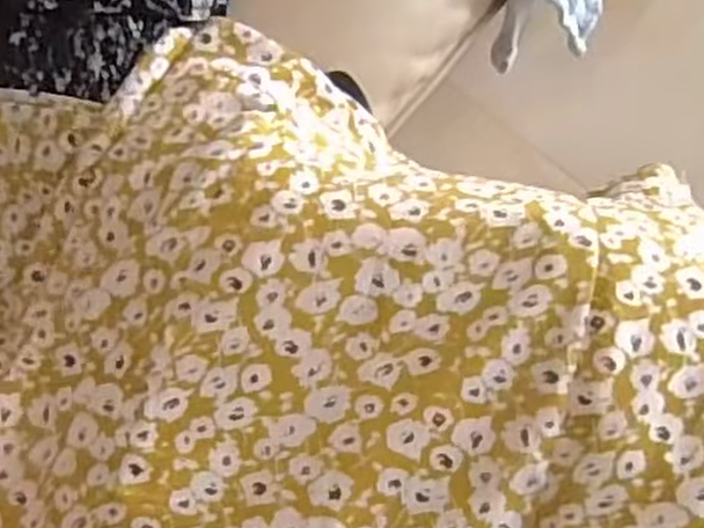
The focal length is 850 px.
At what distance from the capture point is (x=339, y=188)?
1.394 ft

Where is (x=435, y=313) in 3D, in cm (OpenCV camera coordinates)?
(3.9, 2.5, 40.7)

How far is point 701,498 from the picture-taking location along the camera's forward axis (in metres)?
0.393

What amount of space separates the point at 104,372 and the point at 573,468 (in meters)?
0.229

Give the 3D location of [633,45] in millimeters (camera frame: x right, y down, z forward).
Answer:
(346, -263, 1137)

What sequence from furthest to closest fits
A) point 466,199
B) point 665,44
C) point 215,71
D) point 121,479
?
point 665,44 → point 215,71 → point 466,199 → point 121,479

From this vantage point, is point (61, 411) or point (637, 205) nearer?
point (61, 411)

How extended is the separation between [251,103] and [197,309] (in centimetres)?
13.7

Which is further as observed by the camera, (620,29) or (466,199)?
(620,29)

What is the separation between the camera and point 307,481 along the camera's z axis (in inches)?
15.02

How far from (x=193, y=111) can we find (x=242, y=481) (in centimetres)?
20.6

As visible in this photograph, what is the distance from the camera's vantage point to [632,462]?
390mm

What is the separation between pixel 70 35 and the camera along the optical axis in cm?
48.4

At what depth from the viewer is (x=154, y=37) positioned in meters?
0.490

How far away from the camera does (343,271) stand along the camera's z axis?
406mm

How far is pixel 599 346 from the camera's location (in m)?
0.397

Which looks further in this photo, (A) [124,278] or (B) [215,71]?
(B) [215,71]

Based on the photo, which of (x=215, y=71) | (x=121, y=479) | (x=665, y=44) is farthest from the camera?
(x=665, y=44)

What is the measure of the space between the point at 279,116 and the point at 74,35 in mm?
124

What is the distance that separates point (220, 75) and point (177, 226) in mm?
110

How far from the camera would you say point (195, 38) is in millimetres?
500

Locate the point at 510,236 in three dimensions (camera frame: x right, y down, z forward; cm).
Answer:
(7.5, -1.1, 42.1)

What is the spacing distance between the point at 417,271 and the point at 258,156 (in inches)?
3.91
